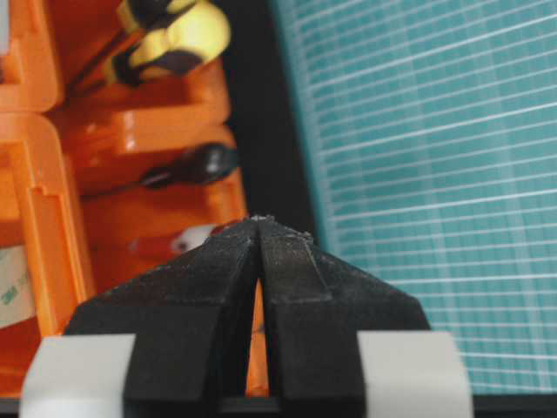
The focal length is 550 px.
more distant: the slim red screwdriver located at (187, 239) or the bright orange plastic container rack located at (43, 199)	the slim red screwdriver
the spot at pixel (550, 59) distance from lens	322 millimetres
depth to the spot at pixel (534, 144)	330 millimetres
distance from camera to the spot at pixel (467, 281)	361 millimetres
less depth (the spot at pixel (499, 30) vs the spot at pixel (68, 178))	the spot at pixel (68, 178)
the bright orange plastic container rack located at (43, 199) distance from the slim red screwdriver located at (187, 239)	84 millimetres
